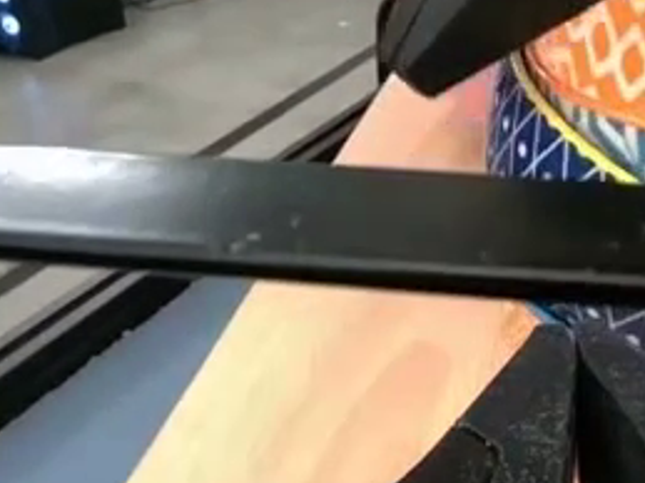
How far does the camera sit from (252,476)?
0.688 feet

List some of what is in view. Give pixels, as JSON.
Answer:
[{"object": "black frame bar", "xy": [312, 225]}]

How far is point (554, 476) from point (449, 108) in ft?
1.068

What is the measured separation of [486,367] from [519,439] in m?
0.166

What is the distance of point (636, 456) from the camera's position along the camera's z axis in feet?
0.225

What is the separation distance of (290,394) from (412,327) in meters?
0.045

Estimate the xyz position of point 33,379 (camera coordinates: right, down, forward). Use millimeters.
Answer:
(-99, 49, 313)

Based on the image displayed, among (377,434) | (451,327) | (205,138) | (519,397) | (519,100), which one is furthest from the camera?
(205,138)

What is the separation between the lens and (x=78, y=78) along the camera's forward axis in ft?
8.754

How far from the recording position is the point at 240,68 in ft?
8.700

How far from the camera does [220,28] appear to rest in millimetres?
3032

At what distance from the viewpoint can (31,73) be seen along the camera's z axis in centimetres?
273.5

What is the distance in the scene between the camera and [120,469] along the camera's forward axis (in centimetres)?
28.0

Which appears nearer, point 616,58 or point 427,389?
point 616,58

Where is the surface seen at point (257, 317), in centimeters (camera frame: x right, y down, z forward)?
(-1.9, 2.4, 26.6)

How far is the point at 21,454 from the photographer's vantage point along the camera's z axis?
0.964ft

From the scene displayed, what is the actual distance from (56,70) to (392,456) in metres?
2.714

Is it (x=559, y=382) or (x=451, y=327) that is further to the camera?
(x=451, y=327)
